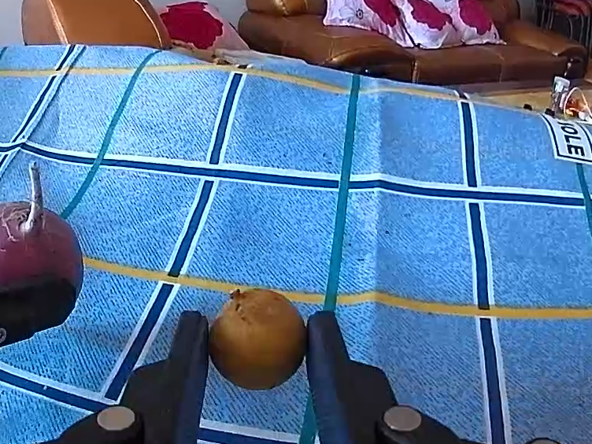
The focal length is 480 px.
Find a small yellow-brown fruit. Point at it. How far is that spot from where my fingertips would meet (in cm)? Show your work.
Where the fingertips would meet: pixel (256, 334), depth ≈ 12.9 cm
Small yellow-brown fruit: pixel (257, 335), depth ≈ 11.1 cm
Forward = object depth - fingertip depth = 11.1 - 12.9 = -1.8 cm
Right of the fingertips ≈ 0.0 cm
Down from the fingertips ≈ -0.5 cm
Straight-line distance = √(forward² + right² + down²) = √((-1.8)² + 0.0² + (-0.5)²) = 1.9 cm
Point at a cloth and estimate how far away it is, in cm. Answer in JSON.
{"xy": [201, 179], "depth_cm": 28.4}
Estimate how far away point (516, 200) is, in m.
0.249
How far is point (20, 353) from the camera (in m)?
0.191
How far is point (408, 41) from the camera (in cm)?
221.8
